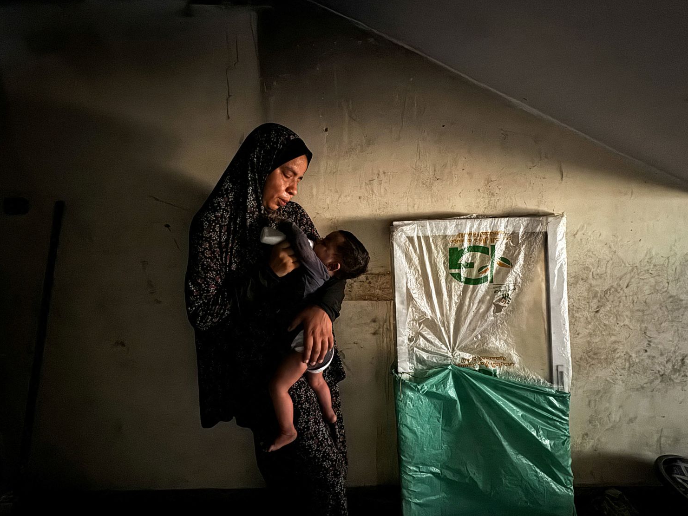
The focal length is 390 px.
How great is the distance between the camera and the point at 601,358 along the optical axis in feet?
4.94

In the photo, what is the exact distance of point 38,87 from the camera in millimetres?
1456

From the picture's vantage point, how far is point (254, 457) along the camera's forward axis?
155 cm

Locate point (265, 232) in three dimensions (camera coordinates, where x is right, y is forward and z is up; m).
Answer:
(-0.22, 1.09, 0.07)

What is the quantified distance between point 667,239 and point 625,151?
1.22 ft

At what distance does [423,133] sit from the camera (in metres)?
1.45

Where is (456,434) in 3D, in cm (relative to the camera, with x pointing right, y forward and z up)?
(41, 142, -64)

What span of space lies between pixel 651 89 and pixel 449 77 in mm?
623

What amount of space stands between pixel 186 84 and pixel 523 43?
1.17 m

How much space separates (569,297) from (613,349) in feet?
0.89

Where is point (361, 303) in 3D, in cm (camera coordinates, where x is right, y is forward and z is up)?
(7, 150, -17)

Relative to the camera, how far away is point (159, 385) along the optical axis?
1530 millimetres

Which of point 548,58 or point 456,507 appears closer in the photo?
point 548,58

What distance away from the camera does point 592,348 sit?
1502 mm

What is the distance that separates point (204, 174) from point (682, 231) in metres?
1.81

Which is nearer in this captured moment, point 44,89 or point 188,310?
point 188,310

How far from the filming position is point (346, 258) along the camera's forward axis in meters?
1.14

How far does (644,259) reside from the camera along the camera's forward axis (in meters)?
1.47

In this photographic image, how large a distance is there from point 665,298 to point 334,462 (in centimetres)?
137

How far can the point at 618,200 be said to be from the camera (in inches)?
57.2

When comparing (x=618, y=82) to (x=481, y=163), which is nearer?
(x=618, y=82)
